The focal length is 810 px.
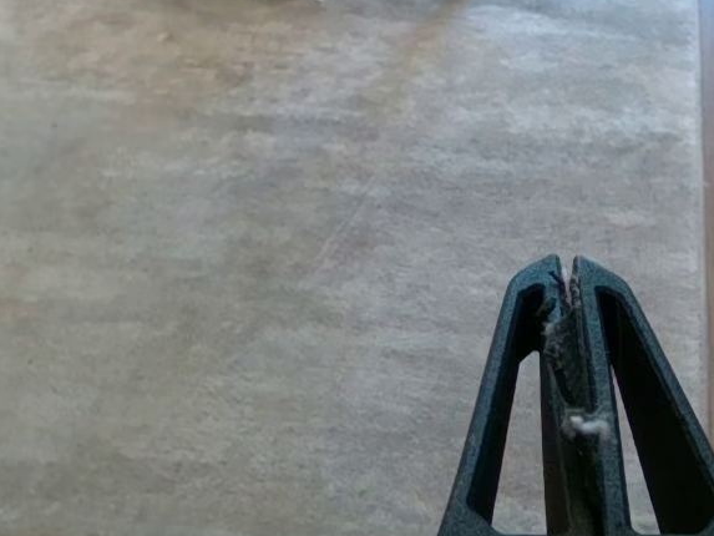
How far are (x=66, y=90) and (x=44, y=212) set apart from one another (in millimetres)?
261

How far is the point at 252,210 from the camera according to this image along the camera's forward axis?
1.099m

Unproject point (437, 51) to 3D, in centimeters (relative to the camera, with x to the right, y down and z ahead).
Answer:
(13.3, -34.0, 130.1)

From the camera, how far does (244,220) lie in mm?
1089

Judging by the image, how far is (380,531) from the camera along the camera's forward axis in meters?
0.777

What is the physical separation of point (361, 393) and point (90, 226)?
1.461ft

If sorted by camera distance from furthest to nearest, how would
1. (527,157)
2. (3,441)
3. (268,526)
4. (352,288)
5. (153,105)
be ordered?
(153,105), (527,157), (352,288), (3,441), (268,526)

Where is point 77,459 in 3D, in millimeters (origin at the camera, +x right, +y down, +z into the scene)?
(-282, 198, 879)

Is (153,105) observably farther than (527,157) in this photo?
Yes

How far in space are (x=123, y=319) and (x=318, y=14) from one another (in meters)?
0.663

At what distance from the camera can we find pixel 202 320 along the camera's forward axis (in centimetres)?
98.4

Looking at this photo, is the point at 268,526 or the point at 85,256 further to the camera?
the point at 85,256

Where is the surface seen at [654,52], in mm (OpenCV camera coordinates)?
(476, -345, 1257)

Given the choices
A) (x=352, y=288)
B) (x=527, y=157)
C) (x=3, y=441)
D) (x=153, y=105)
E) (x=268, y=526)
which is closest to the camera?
(x=268, y=526)

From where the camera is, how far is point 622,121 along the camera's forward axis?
3.775 ft

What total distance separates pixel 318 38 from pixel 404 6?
0.163 meters

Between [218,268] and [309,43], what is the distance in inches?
19.11

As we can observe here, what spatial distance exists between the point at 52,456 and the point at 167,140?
0.500 meters

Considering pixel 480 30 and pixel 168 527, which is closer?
pixel 168 527

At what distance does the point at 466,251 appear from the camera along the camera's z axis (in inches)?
39.82

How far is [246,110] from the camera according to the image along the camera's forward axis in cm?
124.2

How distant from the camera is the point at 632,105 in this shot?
117.5 cm

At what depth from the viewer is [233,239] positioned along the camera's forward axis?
41.99 inches
